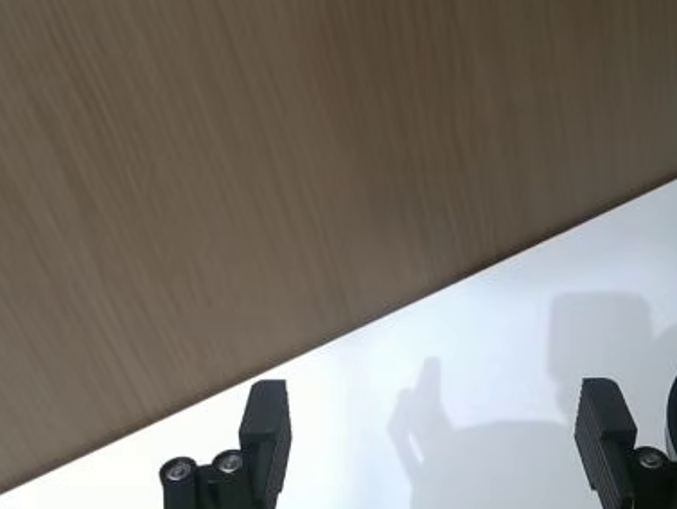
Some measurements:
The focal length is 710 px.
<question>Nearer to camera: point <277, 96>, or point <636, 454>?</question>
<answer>point <636, 454></answer>
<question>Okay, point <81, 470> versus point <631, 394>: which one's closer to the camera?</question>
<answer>point <631, 394></answer>
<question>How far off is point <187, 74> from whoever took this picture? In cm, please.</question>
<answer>33.5</answer>
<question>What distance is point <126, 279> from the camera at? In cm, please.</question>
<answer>36.2</answer>
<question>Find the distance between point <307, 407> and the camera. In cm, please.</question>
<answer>36.8</answer>
